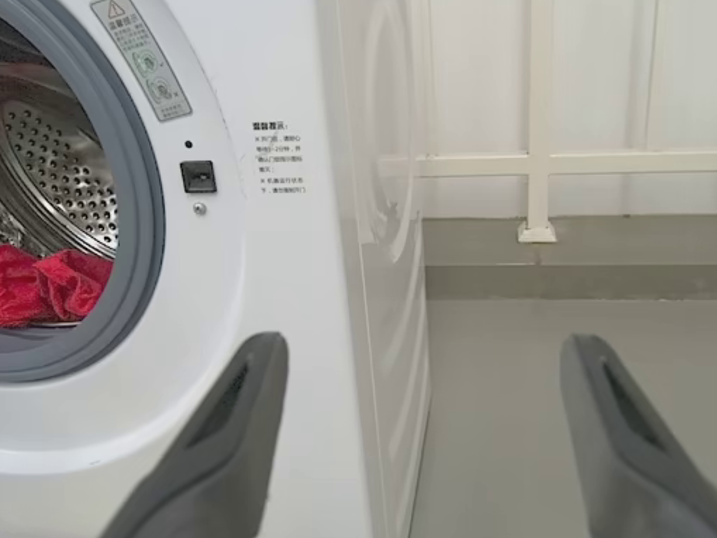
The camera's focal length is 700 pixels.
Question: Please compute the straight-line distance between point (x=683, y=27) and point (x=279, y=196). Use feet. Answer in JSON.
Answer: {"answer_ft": 3.8}

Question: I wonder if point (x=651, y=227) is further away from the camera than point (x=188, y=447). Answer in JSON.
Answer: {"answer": true}

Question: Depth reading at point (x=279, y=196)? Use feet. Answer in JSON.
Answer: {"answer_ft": 1.5}

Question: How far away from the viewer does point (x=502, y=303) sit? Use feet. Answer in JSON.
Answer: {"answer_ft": 4.4}

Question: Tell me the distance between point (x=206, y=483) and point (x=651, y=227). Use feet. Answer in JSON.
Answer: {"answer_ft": 4.9}

